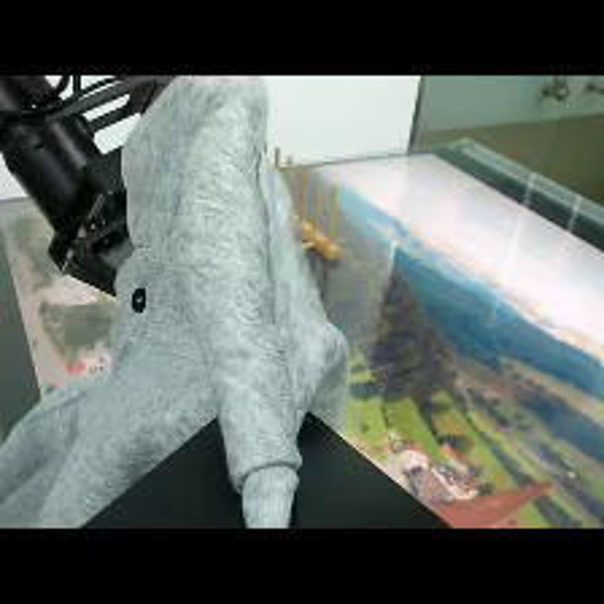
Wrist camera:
the spot at (424, 265) compared to the spot at (378, 416), nearer: The spot at (378, 416)
the spot at (440, 357) depth from viewpoint: 74.7 centimeters
the spot at (384, 208) range from camera: 112.0 centimeters
